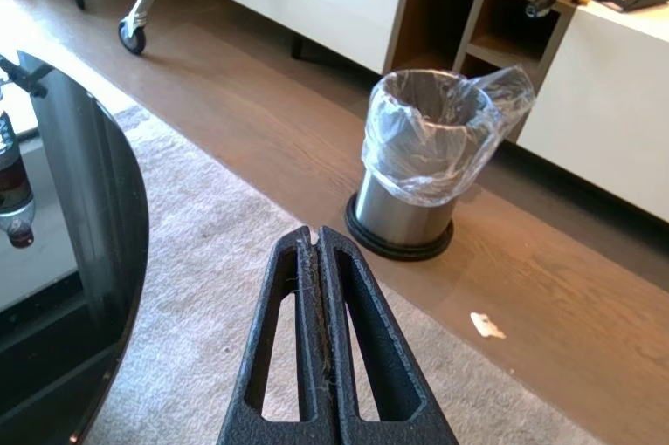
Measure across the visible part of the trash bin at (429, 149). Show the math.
Physical size ≈ 21.6 cm
Edges: (368, 112), (475, 177)
Apparent size = √((475 − 368)² + (177 − 112)²) = 125 px
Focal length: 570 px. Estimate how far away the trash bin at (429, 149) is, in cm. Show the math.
Distance from the camera = focal length × physical size ÷ apparent size = 570 × 21.6 ÷ 125 = 98.5 cm
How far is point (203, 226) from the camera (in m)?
1.16
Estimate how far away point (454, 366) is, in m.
0.97
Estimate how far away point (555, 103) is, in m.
1.15
